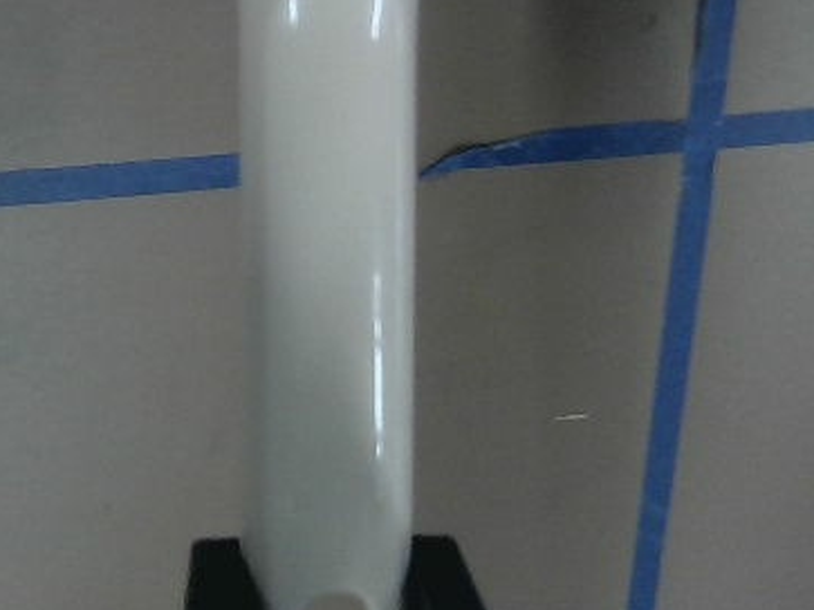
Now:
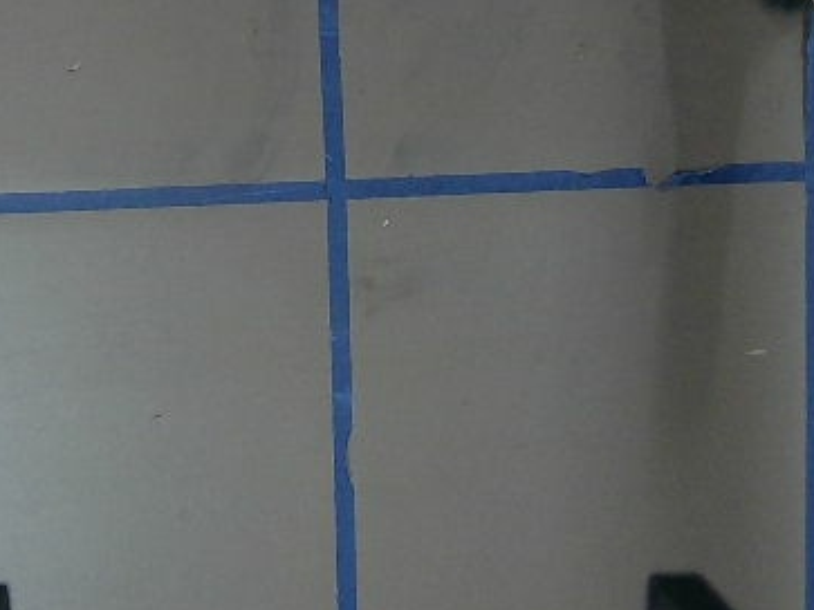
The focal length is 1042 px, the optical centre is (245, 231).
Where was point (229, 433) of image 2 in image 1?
out of view
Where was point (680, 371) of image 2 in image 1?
[443, 451]
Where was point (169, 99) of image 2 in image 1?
out of view
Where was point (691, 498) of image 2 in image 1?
hidden
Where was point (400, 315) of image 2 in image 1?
out of view
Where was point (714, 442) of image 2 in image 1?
[492, 542]
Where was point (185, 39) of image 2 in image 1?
out of view
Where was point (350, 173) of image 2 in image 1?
out of view
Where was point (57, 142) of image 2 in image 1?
out of view
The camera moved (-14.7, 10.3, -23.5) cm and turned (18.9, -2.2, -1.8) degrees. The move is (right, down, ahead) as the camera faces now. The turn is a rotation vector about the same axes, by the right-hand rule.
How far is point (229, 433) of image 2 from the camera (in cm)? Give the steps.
In image 1: out of view, so can't triangulate
Depth by eye ≈ 52.0 cm
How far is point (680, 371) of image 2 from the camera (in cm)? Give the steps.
In image 1: (443, 451)
Lens distortion: small
Corrected for the turn = (443, 451) rotated by (-18.9, 2.2, 1.8) degrees = (502, 865)
Shift in y = 865 - 371 = 494 px
Pixels from centre = 865 - 231 = 634 px
Depth = (focal length × move down - pixels from centre × move ahead) / shift = (1042 × 10.3 - 634 × (-23.5)) / 494 = (10732.6 - (-14899)) / 494 = 25631.6 / 494 = 51.9 cm
